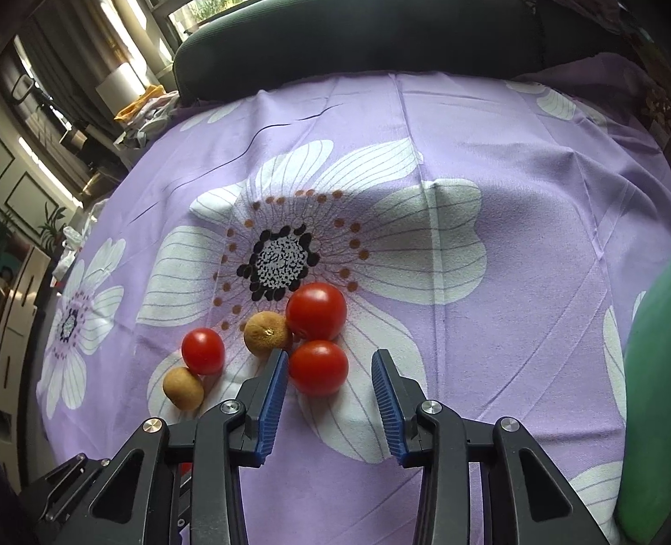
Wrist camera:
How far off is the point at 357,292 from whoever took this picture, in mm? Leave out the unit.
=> 148
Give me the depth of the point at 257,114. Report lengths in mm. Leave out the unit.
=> 296
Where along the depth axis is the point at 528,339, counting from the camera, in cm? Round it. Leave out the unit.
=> 10
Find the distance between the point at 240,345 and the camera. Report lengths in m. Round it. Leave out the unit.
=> 0.15
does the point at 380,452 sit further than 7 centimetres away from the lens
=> yes
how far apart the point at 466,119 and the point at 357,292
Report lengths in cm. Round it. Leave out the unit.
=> 22
